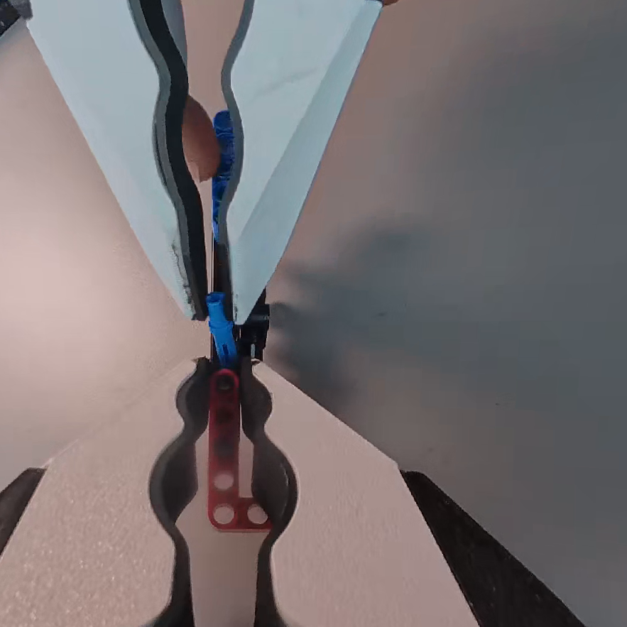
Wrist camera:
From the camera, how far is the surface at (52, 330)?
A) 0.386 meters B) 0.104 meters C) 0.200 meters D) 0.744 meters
C)

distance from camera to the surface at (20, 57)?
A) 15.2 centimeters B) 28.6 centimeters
B)

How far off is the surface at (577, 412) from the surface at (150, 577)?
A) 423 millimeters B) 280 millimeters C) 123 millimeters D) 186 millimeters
C)

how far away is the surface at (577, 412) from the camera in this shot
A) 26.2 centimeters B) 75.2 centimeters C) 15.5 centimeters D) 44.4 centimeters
C)

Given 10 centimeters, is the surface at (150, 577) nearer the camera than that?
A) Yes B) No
A)

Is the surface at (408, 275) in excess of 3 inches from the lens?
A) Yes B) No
A)

